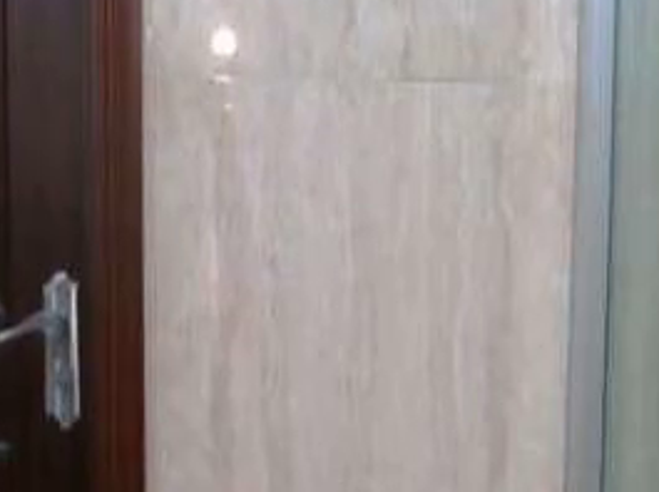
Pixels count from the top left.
> How far from the camera would you say the spot at pixel (190,45) is?
93.2 cm
> What's the distance from my viewpoint to the spot at pixel (331,274)?
94.0 cm
> What distance separates the spot at pixel (46,95) from the camera?
100.5 cm
